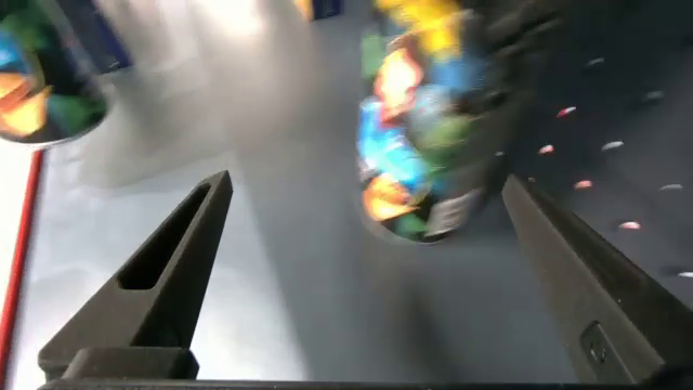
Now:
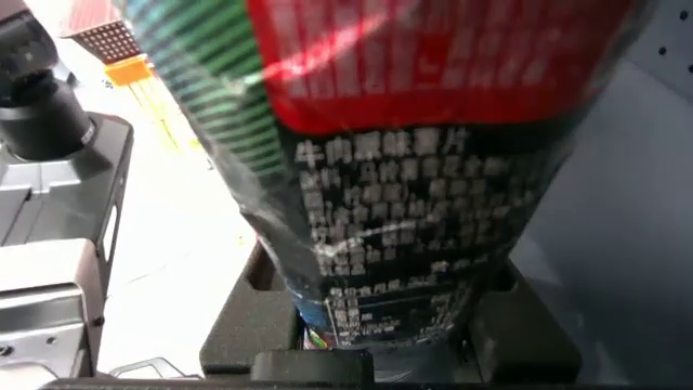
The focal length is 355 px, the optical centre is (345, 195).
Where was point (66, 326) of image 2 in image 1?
out of view
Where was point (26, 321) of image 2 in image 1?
out of view
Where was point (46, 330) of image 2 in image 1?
out of view
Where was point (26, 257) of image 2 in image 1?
out of view
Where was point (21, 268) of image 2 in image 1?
out of view
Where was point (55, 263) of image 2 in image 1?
out of view
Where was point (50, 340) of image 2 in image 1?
out of view
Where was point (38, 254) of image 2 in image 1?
out of view
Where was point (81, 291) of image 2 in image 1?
out of view
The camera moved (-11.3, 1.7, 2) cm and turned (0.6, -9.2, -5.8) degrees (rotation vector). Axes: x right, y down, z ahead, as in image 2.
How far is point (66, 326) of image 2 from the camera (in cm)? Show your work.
Match in image 1: out of view, so can't triangulate
Estimated depth ≈ 32.5 cm
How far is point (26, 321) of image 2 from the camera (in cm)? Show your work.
Match in image 1: out of view, so can't triangulate
Estimated depth ≈ 32.0 cm
